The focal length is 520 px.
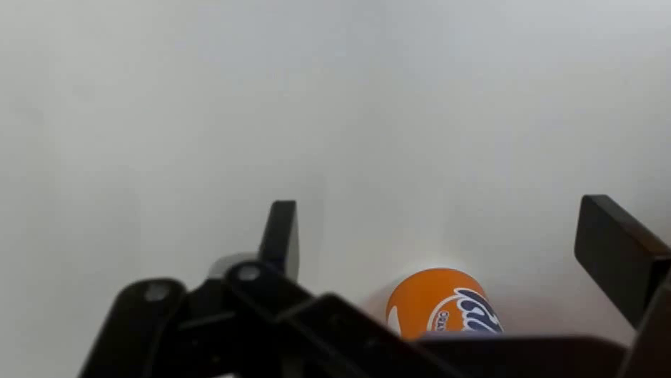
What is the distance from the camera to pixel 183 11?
23.7cm

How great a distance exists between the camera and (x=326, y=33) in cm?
24.4

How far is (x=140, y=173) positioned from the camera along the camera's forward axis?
26.7cm

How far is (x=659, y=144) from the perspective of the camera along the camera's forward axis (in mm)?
271

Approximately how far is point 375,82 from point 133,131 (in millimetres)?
122

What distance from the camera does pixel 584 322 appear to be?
31.1cm

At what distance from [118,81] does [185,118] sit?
0.04 metres

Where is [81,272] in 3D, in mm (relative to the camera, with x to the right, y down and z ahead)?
(-138, 45, 288)

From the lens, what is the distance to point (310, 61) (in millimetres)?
248

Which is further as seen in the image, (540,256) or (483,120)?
(540,256)

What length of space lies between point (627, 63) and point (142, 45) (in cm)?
23.6

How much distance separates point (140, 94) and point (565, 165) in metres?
0.22

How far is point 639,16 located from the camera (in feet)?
0.81

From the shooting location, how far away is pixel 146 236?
0.921 feet

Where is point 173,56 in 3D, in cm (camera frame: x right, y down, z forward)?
(-7.7, -6.3, 24.5)

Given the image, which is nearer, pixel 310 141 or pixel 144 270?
pixel 310 141

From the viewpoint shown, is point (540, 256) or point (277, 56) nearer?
point (277, 56)

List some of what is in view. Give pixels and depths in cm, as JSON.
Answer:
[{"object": "can", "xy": [439, 301], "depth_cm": 26.1}]
